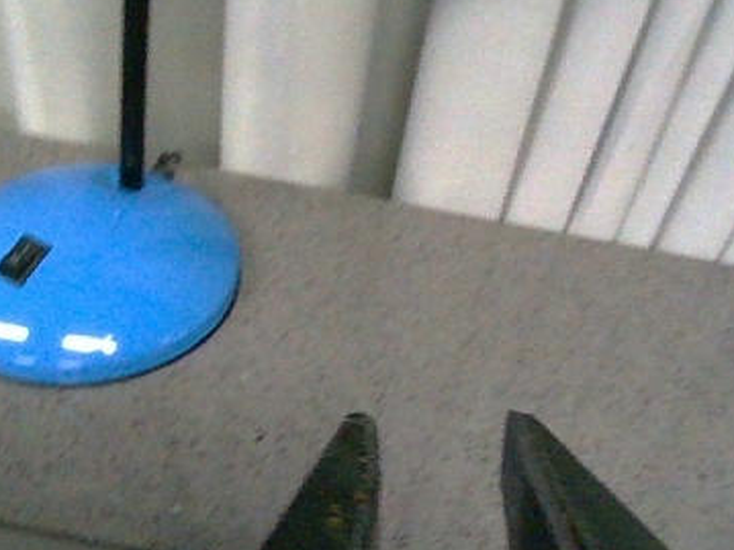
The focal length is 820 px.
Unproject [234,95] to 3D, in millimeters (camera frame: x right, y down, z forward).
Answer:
(-70, -95, 428)

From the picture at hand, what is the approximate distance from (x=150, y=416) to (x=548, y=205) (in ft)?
0.787

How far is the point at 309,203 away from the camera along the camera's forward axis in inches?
17.32

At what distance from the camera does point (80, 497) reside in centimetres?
28.8

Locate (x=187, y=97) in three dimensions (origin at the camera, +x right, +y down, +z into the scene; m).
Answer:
(-0.100, -0.099, 0.448)

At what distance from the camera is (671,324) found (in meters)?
0.405

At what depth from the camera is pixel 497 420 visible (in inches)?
13.50

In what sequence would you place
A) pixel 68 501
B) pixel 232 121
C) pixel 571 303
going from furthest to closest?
pixel 232 121
pixel 571 303
pixel 68 501

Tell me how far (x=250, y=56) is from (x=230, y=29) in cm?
1.7

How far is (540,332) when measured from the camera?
0.388 metres

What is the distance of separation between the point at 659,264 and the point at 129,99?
0.286m

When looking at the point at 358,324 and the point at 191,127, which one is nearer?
the point at 358,324

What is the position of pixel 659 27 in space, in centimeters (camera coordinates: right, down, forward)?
(13.2, -11.2, 36.5)

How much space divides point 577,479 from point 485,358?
289mm

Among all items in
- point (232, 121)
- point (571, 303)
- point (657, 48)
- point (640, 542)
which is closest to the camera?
point (640, 542)

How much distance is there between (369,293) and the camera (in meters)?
0.391

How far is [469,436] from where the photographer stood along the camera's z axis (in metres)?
0.334

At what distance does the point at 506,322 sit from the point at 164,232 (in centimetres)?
16.5

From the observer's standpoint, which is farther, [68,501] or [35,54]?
[35,54]

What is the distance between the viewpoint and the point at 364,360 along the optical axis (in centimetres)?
35.8

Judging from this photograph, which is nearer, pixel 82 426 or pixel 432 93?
pixel 82 426

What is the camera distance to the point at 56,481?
291mm

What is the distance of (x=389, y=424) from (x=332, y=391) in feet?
0.092
